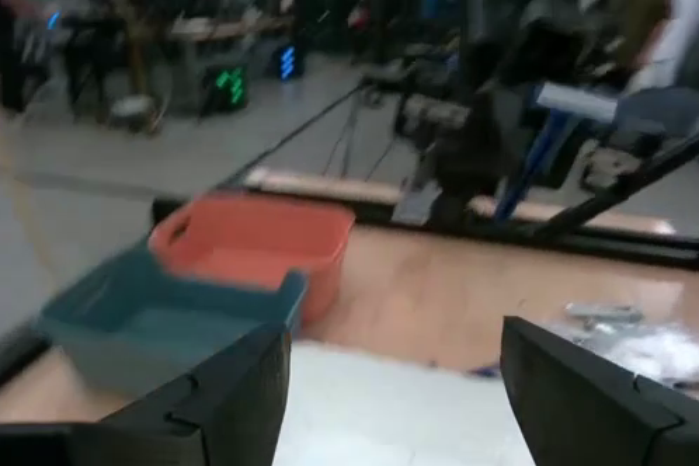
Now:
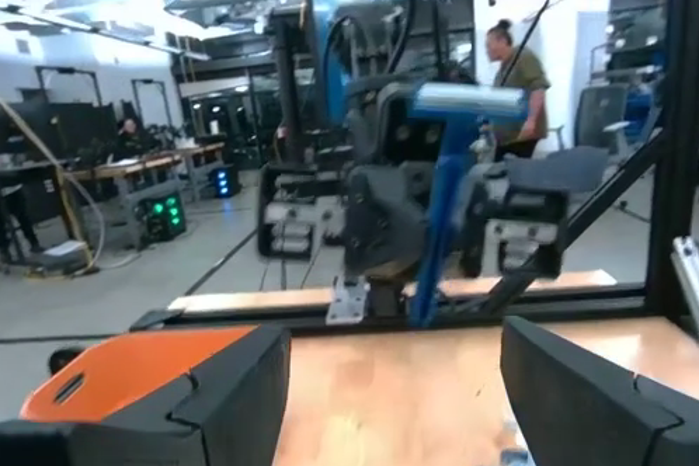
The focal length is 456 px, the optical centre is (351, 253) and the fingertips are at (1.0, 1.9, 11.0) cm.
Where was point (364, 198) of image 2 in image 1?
[473, 112]
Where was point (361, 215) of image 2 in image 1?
[470, 128]
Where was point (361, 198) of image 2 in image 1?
[470, 111]
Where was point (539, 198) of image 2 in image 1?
[634, 138]
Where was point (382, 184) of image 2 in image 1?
[502, 106]
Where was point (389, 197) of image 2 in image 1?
[504, 119]
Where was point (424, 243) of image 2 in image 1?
[519, 167]
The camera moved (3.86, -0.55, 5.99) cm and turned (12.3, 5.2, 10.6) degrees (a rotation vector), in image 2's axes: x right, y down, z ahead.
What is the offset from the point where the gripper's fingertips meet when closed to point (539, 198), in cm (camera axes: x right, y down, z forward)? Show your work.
Same point in image 1: (634, 138)
Lens distortion: small, but there's too little parallax to triangulate reliably
Estimated depth ≈ 27.8 cm
Right of the camera = (x - centre x) · depth / focal length = (539 - 351) · 27.8 / 456 = 11.5 cm
Down from the camera = (y - centre y) · depth / focal length = (198 - 253) · 27.8 / 456 = -3.4 cm
Offset = (right, down, depth) - fingertips = (11.5, -3.4, 27.8) - (1.0, 1.9, 11.0) = (10.5, -5.3, 16.8) cm
Between the fingers? no
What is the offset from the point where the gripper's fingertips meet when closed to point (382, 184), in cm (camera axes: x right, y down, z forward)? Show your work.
Same point in image 1: (502, 106)
Lens distortion: small
Without the rotation = (502, 106) rotated by (-12.3, -5.2, -10.6) degrees = (433, 191)
Disparity in x = 433 - 382 = 51 px
Pixels from centre = 433 - 351 = 82 px
Depth = (focal length · move right - pixels from centre · move ahead) / disparity = (456 · 3.86 - 82 · 5.99) / 51 = (1760.16 - 491.18) / 51 = 1268.98 / 51 = 24.9 cm
Right of the camera = (x - centre x) · depth / focal length = (382 - 351) · 24.9 / 456 = 1.7 cm
Down from the camera = (y - centre y) · depth / focal length = (184 - 253) · 24.9 / 456 = -3.8 cm
Offset = (right, down, depth) - fingertips = (1.7, -3.8, 24.9) - (1.0, 1.9, 11.0) = (0.7, -5.7, 13.9) cm
Between the fingers? no
